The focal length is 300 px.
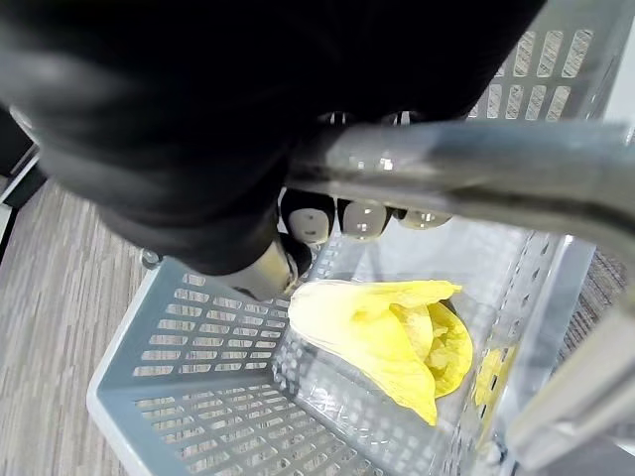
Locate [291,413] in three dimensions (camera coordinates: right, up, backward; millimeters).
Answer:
(-21, -182, -332)

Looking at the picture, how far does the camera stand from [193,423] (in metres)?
0.252

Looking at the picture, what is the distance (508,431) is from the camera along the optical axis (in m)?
0.101

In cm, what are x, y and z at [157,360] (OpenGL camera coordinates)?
(-13.5, -9.8, -26.4)

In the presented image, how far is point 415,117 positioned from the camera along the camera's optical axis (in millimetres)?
72

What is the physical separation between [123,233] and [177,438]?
227 mm

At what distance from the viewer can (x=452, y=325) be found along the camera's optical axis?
310mm

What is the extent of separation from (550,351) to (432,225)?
0.081 metres

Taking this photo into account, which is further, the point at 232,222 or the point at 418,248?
the point at 418,248

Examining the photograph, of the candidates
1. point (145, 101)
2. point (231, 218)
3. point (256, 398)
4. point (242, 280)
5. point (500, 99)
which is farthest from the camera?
point (256, 398)

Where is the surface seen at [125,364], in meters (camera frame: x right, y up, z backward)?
(-0.155, -0.097, -0.250)

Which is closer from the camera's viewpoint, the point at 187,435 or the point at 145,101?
the point at 145,101

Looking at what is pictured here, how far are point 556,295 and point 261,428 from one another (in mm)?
265

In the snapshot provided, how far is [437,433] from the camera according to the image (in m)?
0.299

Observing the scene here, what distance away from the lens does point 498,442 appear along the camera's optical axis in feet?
0.397

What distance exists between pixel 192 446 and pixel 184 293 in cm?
12.4

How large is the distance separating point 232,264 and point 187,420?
0.769 feet

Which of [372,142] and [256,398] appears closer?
[372,142]

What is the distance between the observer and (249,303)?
1.111ft

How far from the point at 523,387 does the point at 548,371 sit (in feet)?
0.039

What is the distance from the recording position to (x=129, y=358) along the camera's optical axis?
25.1 cm

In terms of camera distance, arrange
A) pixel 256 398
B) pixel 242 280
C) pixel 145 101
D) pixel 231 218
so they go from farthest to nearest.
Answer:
pixel 256 398
pixel 242 280
pixel 231 218
pixel 145 101

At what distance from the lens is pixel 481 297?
308 millimetres
